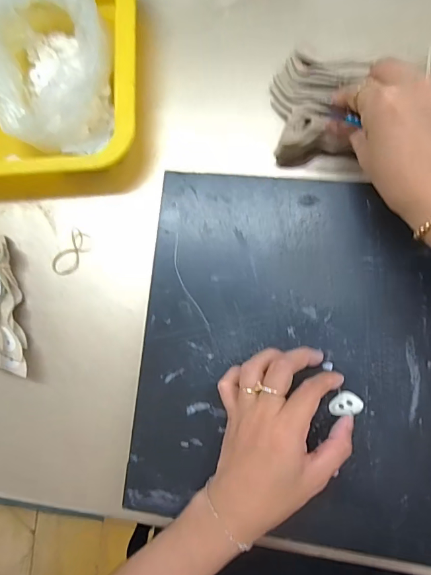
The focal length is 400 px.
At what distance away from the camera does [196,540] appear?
0.909 feet

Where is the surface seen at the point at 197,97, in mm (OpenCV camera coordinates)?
(-18, -189, 410)

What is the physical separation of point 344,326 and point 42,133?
31.8 centimetres

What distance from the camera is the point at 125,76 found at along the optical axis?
364mm

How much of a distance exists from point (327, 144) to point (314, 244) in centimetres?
8.9

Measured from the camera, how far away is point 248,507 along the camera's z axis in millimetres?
268

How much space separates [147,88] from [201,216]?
157mm

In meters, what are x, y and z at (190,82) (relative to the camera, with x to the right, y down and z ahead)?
(-0.025, -0.204, 0.411)

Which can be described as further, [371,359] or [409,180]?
[371,359]

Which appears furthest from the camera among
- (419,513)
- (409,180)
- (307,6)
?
(307,6)

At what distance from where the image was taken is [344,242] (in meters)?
0.334

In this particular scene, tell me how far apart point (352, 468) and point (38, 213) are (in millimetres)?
373

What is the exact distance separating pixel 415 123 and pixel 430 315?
0.485 feet

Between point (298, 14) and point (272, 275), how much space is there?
25.8cm

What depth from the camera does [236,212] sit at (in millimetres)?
351

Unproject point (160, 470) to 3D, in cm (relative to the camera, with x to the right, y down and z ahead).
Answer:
(-4.7, 16.0, 33.8)

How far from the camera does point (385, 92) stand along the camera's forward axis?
260mm

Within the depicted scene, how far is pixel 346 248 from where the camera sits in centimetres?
33.3

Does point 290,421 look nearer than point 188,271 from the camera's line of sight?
Yes

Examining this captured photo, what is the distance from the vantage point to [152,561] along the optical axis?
28.8 cm

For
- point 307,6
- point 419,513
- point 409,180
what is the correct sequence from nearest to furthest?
point 409,180, point 419,513, point 307,6

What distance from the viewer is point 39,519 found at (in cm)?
110.0
